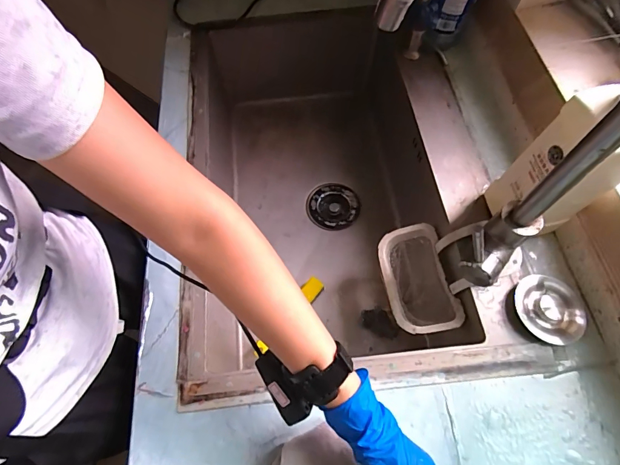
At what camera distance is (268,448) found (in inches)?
17.25

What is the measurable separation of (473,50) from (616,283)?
0.42 metres

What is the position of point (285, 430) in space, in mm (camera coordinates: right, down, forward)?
(-30, 227, 445)

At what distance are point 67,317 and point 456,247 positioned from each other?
477mm

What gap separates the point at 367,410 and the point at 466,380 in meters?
0.19

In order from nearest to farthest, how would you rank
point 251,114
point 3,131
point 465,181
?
point 3,131 → point 465,181 → point 251,114

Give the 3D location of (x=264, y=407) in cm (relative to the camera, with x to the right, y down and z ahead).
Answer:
(-5.5, 20.6, 45.3)

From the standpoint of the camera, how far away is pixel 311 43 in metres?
0.79

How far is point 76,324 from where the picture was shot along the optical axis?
0.36 meters

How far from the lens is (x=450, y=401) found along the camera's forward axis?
18.03 inches

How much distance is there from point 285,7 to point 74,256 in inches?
24.27

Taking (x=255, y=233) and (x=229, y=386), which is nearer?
(x=255, y=233)

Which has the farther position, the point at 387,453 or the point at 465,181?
the point at 465,181

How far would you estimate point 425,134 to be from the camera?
0.62m

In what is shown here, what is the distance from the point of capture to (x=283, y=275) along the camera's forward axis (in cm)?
31.9

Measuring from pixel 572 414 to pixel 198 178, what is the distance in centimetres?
48.1

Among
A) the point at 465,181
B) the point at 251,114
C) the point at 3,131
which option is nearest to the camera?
the point at 3,131

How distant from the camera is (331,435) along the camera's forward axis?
0.41m

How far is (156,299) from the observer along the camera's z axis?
0.51m

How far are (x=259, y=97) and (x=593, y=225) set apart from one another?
68.4 centimetres

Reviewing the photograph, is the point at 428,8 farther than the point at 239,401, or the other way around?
the point at 428,8

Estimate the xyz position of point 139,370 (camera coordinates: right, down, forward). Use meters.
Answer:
(-0.214, 0.170, 0.466)

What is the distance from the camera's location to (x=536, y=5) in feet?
1.80
